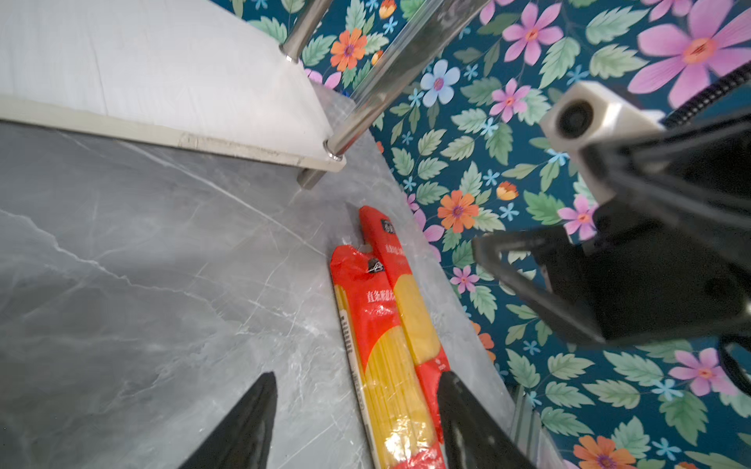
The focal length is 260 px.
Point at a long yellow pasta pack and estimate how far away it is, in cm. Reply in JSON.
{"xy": [400, 428], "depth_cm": 25.4}
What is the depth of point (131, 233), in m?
0.201
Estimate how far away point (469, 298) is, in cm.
59.6
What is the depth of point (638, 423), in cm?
44.3
